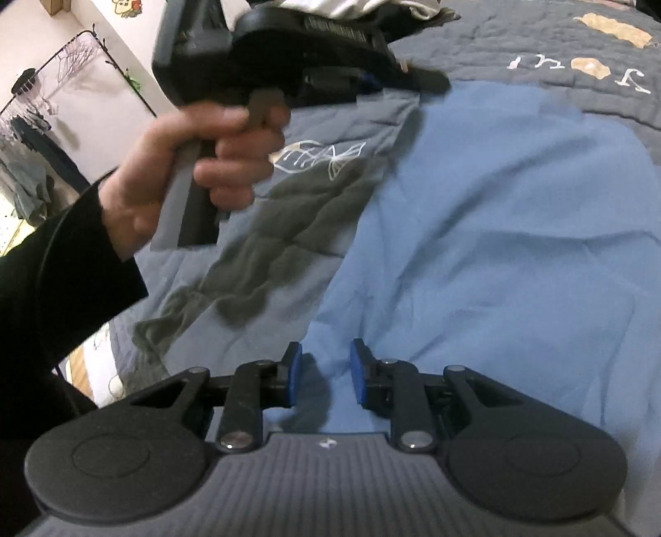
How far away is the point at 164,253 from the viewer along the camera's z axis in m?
0.329

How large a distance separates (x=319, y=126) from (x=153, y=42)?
73.91 inches

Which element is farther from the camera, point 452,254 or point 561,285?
point 452,254

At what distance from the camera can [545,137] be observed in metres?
0.132

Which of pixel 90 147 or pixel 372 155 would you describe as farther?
pixel 90 147

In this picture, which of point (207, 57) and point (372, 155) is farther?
point (372, 155)

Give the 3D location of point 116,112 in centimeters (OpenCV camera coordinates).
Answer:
(-149.6, -116.7, 155.6)

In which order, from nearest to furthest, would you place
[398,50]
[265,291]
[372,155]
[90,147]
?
[265,291]
[372,155]
[398,50]
[90,147]

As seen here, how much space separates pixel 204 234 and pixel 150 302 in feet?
0.591

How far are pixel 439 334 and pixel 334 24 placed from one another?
16.7cm

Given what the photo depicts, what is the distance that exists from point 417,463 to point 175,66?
199 mm

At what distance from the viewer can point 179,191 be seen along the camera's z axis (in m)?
0.161

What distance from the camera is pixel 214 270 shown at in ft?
0.859

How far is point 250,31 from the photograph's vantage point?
113mm

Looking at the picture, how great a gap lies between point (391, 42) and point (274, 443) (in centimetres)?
65.1

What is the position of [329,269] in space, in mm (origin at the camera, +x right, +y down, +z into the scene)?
(1, -6, 204)

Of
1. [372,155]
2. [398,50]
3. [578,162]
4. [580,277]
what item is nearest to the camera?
[580,277]

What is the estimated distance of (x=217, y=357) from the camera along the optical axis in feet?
0.663

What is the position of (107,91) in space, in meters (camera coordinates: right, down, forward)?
(-1.546, -1.304, 1.434)

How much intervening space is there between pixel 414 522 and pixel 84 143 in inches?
95.81

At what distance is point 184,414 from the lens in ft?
0.201

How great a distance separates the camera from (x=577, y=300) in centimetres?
8.8

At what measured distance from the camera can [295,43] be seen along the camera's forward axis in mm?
127
